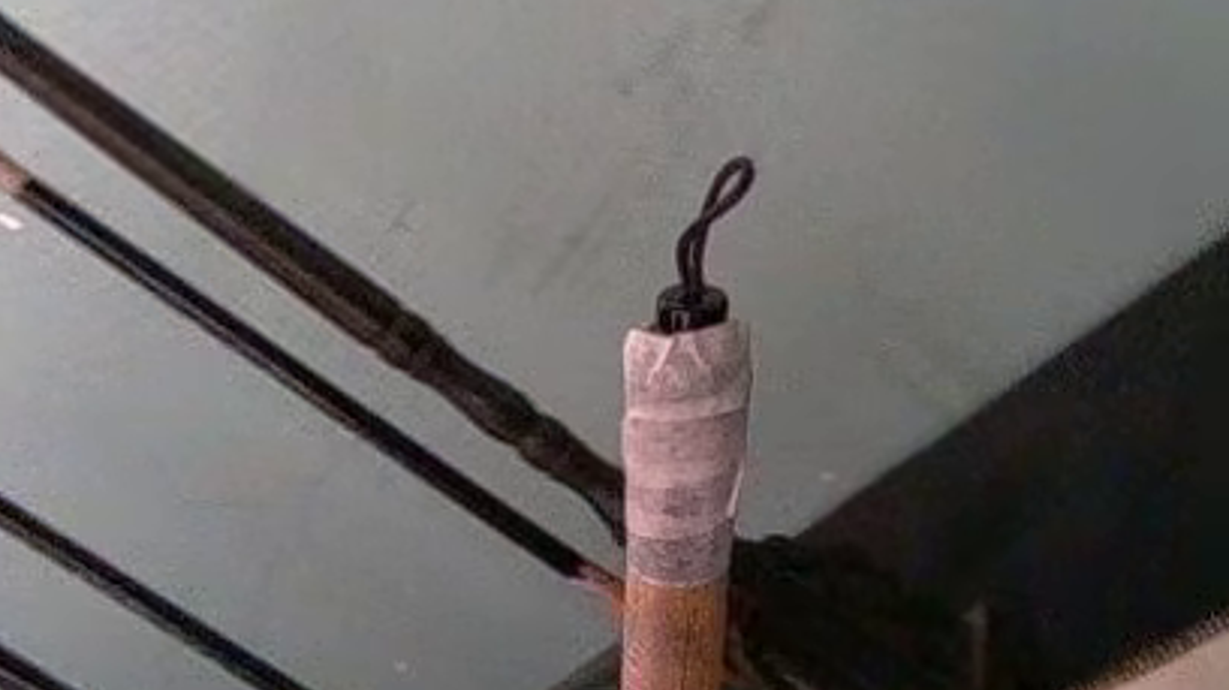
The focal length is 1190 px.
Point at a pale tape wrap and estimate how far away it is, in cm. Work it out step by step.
Position in the image: (688, 381)
Opposite edges: (625, 453), (745, 453)
Span in pixels = 745 - 625 = 120 px
Real span: about 1.4 cm
Distance = focal length * real span / span in pixels = 1190 * 1.4 / 120 = 13.9 cm
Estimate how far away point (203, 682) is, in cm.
73.3
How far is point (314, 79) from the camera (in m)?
0.440
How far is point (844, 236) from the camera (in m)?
0.428
